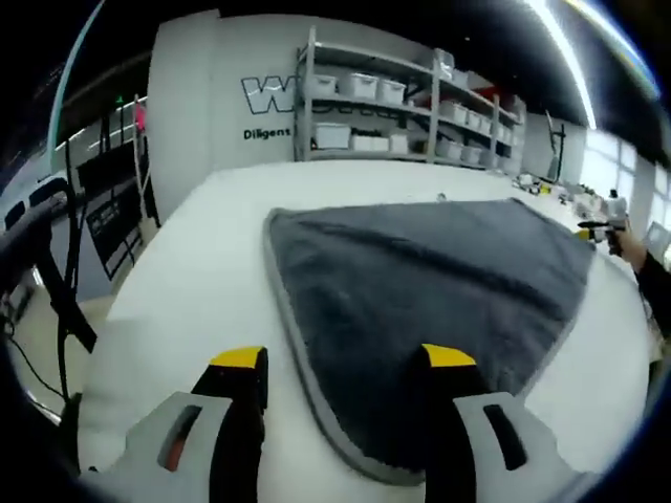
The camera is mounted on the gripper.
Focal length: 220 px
Input: The point at [239, 109]: more than 200 centimeters from the lens or not? Reply YES or NO.
Output: NO
Input: Camera-to-point at [253, 69] range? In cm, please. A rough figure will do.
Output: 99
Input: Determine the distance from the point at [239, 109] to the point at [253, 69]. In cm, please. A rough figure will do.
Output: 30
